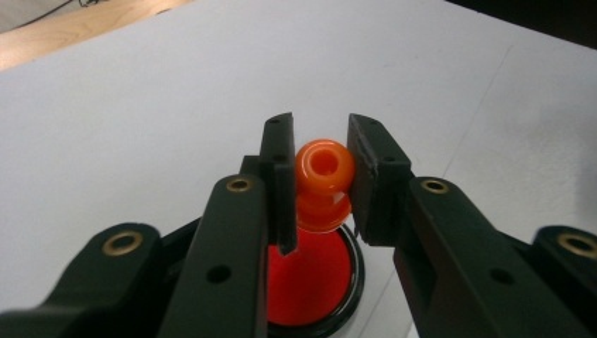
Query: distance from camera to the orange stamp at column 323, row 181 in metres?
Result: 0.096 meters
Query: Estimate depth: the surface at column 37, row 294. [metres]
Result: 0.132 meters
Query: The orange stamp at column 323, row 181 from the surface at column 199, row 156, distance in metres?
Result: 0.118 meters
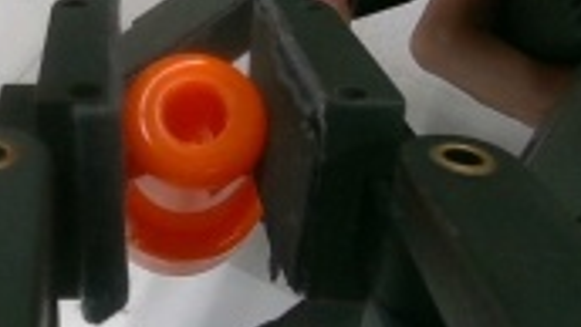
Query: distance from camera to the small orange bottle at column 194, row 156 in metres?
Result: 0.102 meters
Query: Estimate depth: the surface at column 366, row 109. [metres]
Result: 0.087 meters
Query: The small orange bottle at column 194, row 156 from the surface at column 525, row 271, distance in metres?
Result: 0.047 meters
